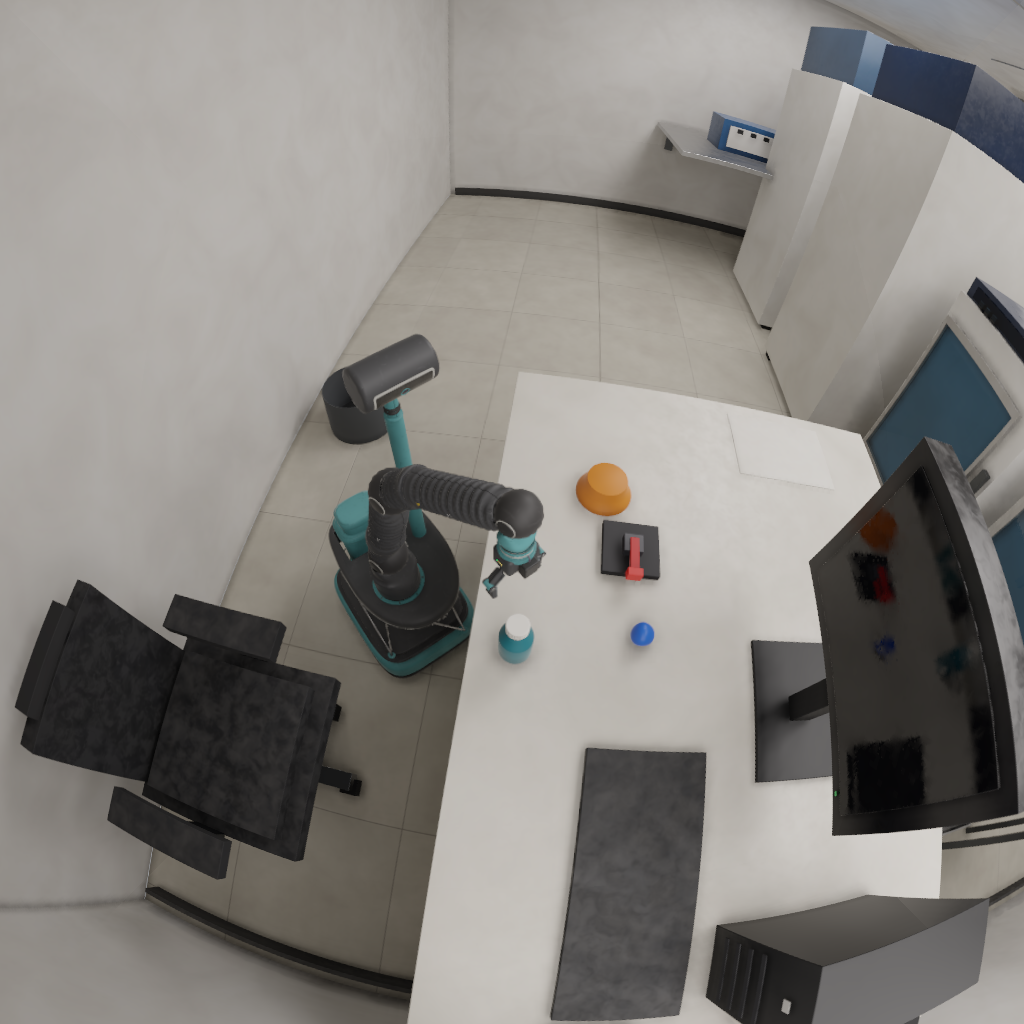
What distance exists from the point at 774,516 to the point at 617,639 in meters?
0.616

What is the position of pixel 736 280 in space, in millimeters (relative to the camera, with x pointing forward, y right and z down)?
(3643, 2011, -2074)

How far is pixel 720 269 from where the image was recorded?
3.738 m

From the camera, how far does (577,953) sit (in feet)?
2.064

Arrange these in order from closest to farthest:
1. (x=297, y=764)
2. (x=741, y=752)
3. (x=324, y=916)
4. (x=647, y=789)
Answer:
(x=647, y=789) < (x=741, y=752) < (x=297, y=764) < (x=324, y=916)

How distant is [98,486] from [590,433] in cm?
151.9

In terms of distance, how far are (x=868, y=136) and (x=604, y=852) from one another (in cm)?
315.8

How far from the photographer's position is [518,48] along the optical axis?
304.4 centimetres

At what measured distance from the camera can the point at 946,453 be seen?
57.2 cm

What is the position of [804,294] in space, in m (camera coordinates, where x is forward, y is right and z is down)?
(2.375, 1.803, -1.341)

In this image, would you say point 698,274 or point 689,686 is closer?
point 689,686

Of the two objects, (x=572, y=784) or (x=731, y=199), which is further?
(x=731, y=199)

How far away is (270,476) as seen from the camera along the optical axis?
2.179 m

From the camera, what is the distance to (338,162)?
208.1 centimetres

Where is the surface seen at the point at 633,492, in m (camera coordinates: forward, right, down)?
(1.257, 0.325, -0.052)

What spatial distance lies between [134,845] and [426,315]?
333.0 cm

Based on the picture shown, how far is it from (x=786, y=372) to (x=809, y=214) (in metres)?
1.146

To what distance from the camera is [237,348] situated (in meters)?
1.713

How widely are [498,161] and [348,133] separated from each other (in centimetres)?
266.6

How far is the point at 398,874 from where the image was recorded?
1301 millimetres

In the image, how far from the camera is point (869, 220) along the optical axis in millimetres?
1618

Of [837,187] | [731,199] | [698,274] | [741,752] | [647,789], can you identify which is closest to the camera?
[647,789]
